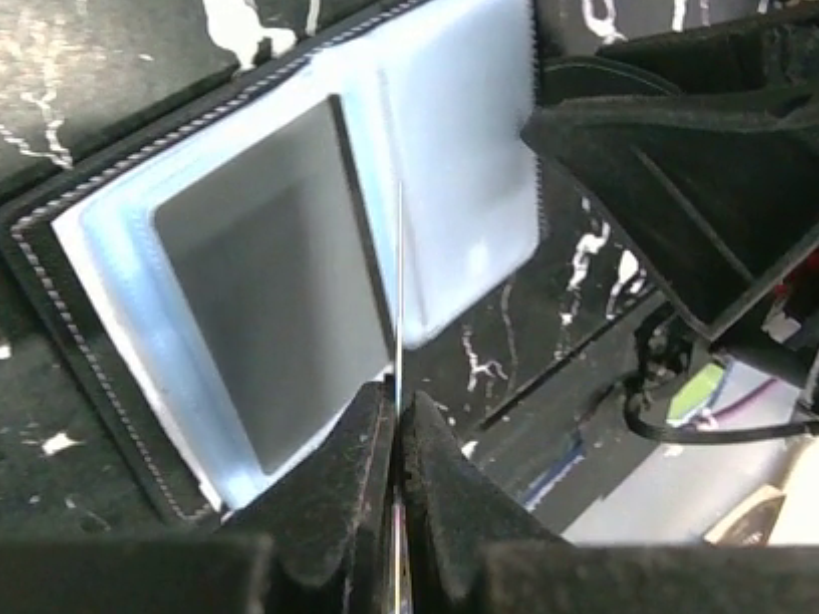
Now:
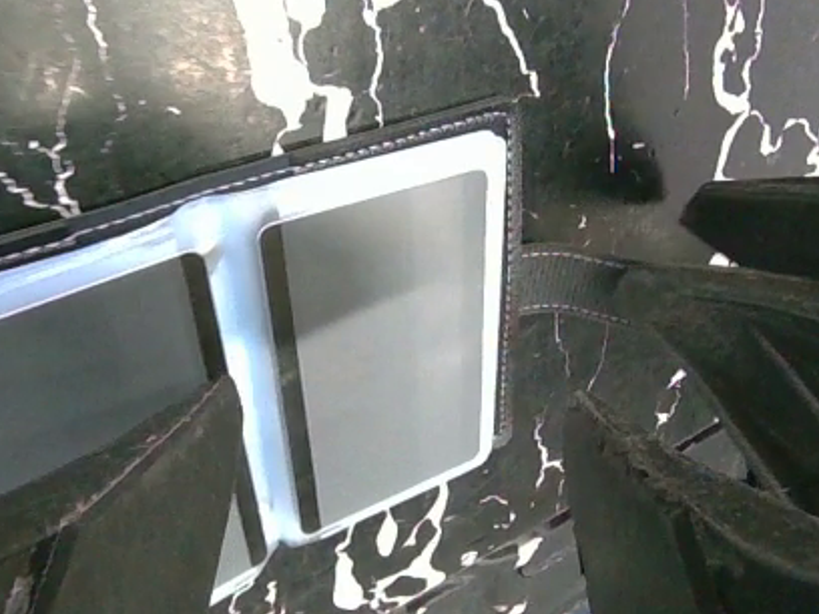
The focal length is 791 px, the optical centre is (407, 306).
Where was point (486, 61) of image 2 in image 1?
out of view
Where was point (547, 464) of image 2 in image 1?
[476, 369]
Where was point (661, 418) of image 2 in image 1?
[565, 319]
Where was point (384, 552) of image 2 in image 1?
hidden
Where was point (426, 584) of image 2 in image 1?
hidden
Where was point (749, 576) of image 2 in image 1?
on the gripper
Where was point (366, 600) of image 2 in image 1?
hidden
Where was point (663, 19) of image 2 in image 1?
out of view
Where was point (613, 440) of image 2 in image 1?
on the gripper
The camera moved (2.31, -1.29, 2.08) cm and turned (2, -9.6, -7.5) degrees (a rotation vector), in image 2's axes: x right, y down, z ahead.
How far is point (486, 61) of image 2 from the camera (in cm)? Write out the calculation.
Match in image 1: out of view, so can't triangulate
Depth ~ 17.3 cm
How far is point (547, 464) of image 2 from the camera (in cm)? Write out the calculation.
Match in image 1: (476, 369)
Lens distortion: small
Corrected for the turn = (476, 369) rotated by (-2, 9.6, 7.5) degrees = (602, 417)
Disparity in x = 602 - 547 = 55 px
Pixels from centre = 602 - 407 = 195 px
Depth = (focal length * move right - pixels from centre * move ahead) / disparity = (791 * 2.31 - 195 * 2.08) / 55 = (1827.21 - 405.6) / 55 = 1421.61 / 55 = 25.8 cm
